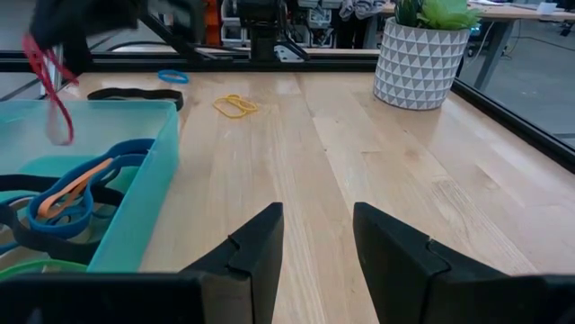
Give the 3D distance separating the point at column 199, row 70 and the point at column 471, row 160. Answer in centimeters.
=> 51.0
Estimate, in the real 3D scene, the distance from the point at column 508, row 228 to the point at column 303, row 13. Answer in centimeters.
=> 213.8
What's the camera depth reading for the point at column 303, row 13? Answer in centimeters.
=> 208.6
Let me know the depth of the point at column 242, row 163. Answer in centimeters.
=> 34.8
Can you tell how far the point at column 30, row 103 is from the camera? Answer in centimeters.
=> 31.4
